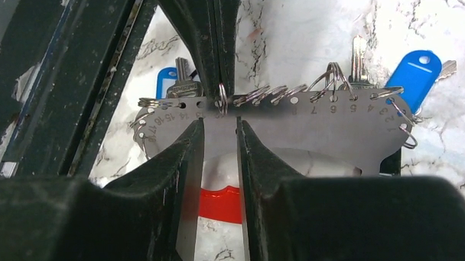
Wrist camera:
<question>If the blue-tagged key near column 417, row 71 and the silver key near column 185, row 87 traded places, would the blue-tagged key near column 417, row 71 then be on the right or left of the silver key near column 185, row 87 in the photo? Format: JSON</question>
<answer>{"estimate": "left"}</answer>
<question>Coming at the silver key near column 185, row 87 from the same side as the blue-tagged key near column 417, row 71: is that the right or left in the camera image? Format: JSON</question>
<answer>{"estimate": "right"}</answer>
